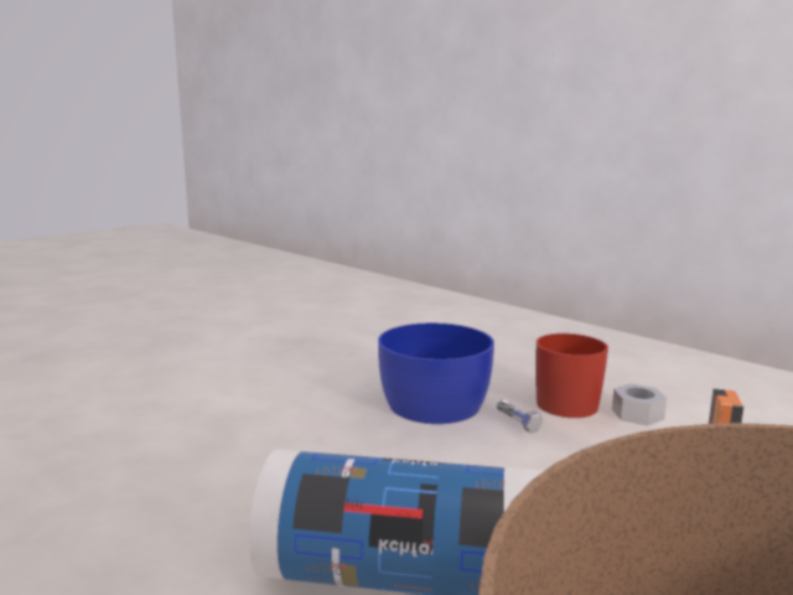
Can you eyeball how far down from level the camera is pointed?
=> 15°
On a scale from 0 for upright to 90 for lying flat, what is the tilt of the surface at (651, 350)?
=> 90°
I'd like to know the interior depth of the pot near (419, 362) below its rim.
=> 0.054 m
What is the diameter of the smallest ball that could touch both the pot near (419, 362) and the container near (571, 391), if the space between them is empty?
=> 0.037 m
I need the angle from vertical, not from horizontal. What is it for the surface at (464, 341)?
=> 2°
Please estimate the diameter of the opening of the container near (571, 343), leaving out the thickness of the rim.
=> 0.058 m
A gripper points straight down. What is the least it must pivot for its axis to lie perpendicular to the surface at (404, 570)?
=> 83°
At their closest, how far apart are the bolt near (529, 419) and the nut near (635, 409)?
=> 0.073 m
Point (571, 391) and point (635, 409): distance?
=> 0.055 m
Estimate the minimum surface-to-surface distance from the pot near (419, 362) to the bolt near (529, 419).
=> 0.011 m
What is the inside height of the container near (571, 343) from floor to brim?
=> 0.056 m
